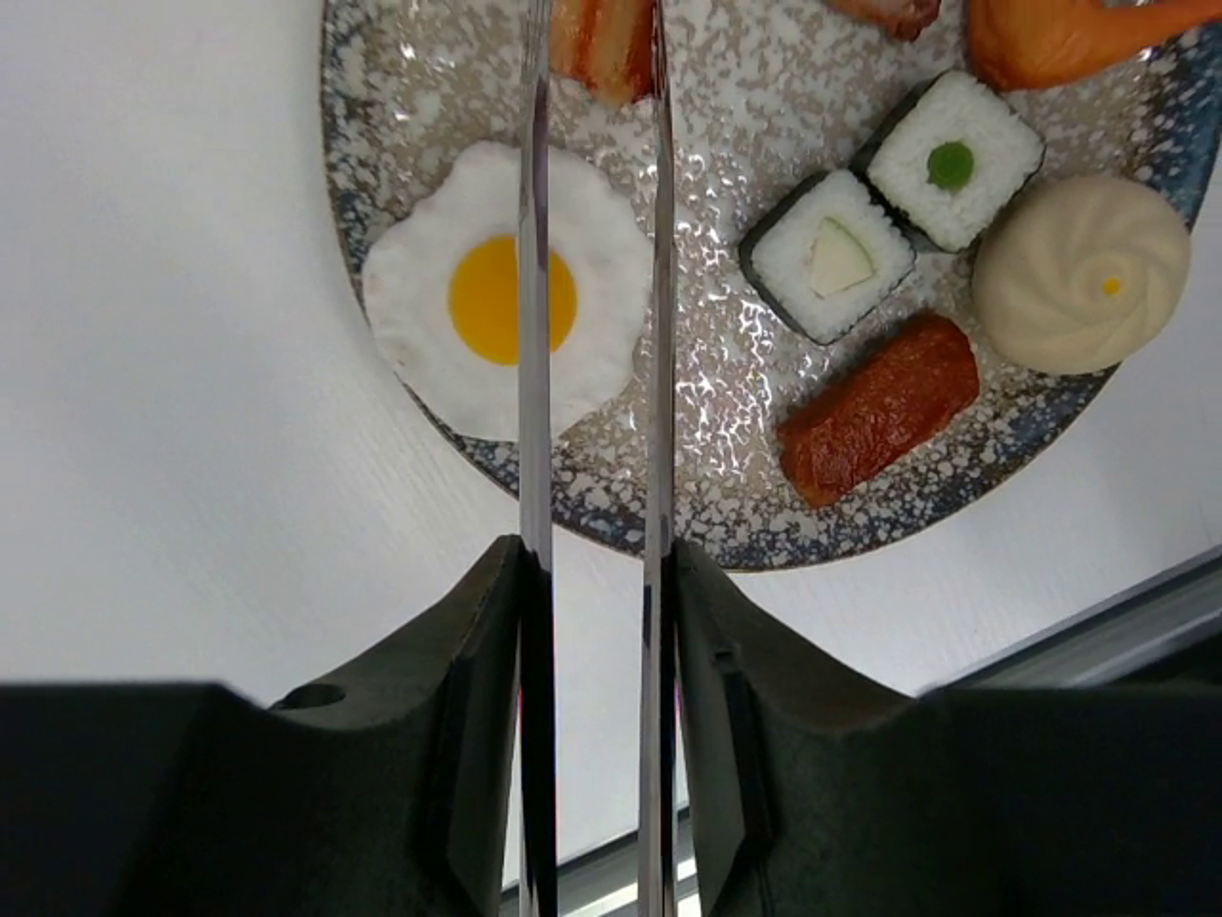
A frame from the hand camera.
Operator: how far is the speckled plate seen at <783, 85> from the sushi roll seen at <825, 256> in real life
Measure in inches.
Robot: 2.2 inches.
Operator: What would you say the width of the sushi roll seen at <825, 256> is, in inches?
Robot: 1.7 inches.
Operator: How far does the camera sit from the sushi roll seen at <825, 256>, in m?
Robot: 0.221 metres.
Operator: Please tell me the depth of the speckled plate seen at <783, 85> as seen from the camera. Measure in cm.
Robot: 22.8 centimetres.
